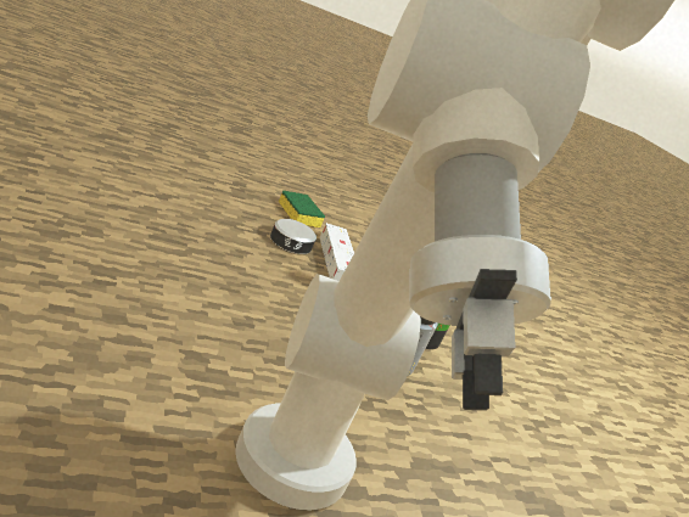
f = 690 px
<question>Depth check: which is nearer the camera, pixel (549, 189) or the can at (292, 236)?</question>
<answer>The can at (292, 236).</answer>
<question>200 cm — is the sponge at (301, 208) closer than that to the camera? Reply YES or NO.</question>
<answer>YES.</answer>
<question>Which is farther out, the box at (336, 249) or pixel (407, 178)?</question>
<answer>The box at (336, 249).</answer>
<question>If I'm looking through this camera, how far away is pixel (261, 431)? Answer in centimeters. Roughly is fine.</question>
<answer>79 cm.</answer>
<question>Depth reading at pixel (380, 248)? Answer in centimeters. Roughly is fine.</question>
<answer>62 cm.</answer>
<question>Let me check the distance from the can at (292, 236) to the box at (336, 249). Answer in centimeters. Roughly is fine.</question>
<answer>9 cm.</answer>
